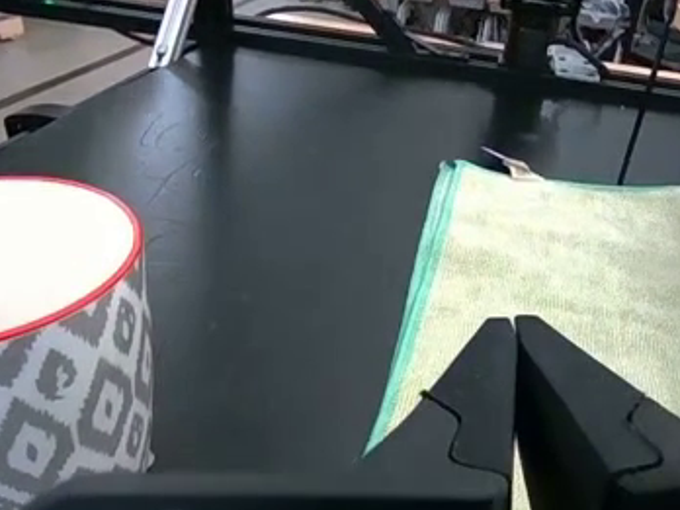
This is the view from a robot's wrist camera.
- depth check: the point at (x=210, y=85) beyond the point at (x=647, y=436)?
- yep
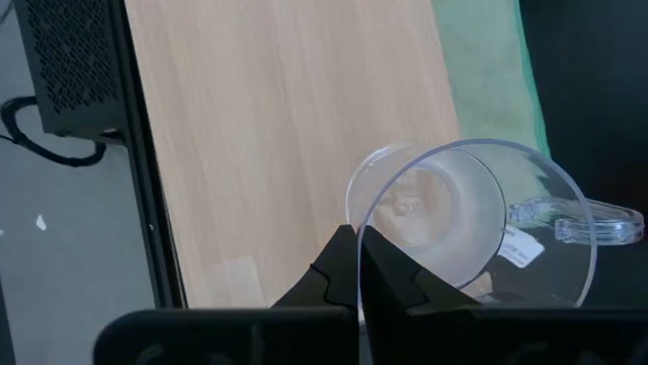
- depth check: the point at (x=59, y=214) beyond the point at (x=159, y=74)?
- yep
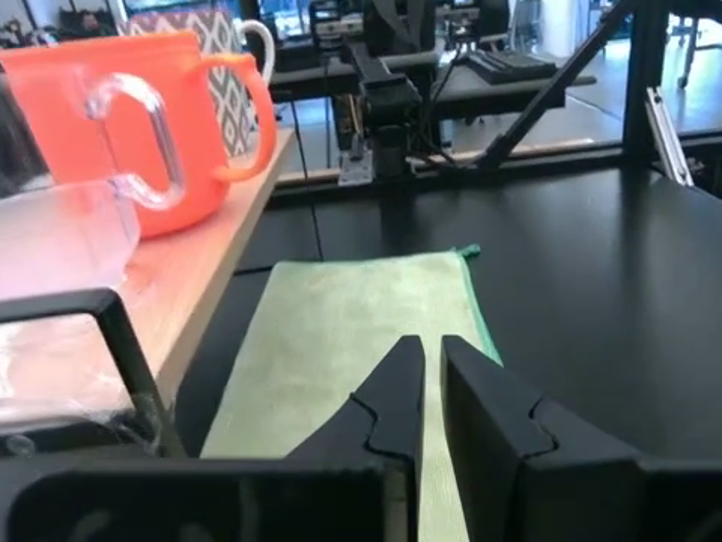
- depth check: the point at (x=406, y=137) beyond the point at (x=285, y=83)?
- nope
